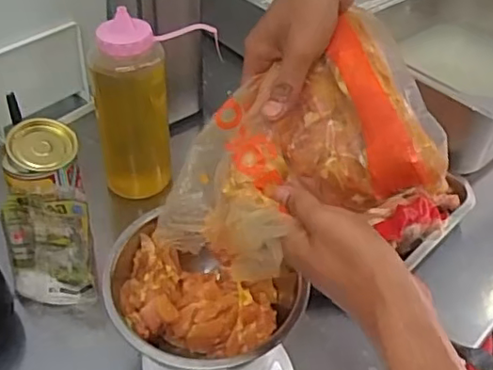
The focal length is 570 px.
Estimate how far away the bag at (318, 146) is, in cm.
45.4
